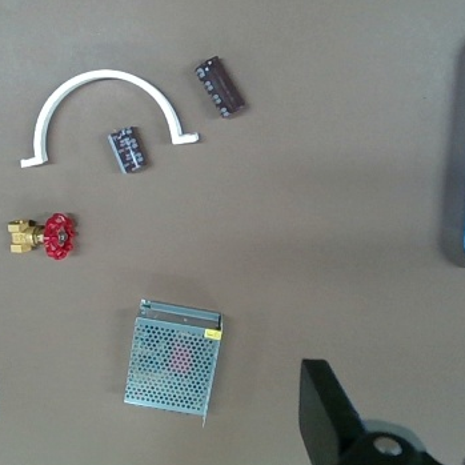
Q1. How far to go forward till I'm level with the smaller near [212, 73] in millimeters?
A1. Around 400 millimeters

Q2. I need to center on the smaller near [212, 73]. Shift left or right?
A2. Right

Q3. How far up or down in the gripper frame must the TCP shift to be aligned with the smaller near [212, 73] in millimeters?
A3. 153 millimeters up

